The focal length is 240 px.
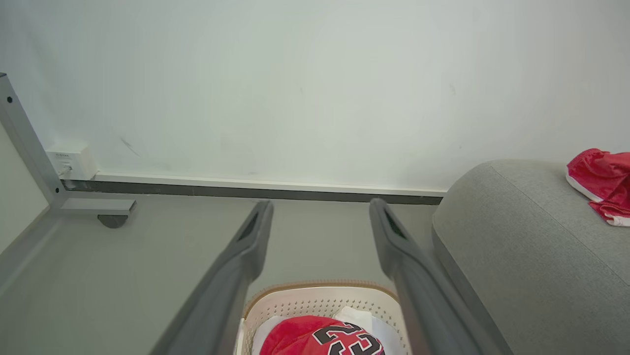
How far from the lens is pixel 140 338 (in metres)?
0.45

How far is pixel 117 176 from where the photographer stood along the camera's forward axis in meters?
0.69

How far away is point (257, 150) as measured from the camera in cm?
71.7

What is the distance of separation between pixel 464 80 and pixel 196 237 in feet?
2.84

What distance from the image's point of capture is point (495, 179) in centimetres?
52.2

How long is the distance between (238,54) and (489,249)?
70.8cm

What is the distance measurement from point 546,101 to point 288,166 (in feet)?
2.77

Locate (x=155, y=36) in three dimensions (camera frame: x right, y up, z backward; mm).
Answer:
(-361, 341, -518)

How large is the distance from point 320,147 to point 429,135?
1.142ft

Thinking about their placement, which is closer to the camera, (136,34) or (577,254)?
(577,254)

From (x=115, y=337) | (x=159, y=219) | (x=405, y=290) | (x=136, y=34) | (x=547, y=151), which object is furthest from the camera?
(x=547, y=151)

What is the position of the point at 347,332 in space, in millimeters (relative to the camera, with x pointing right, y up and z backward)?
(50, -232, -384)

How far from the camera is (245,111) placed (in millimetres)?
644

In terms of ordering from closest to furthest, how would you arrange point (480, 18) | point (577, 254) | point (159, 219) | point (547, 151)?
1. point (577, 254)
2. point (480, 18)
3. point (159, 219)
4. point (547, 151)

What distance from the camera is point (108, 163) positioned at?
680 mm

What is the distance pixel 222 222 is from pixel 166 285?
223mm

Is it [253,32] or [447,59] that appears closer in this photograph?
[253,32]

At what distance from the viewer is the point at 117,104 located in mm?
590

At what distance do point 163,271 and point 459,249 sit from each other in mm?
709

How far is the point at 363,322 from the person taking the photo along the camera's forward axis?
47.3 centimetres

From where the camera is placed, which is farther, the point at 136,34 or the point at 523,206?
the point at 136,34

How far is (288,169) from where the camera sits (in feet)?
2.53

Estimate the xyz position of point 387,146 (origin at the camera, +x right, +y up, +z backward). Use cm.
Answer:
(22.6, 13.4, -76.5)
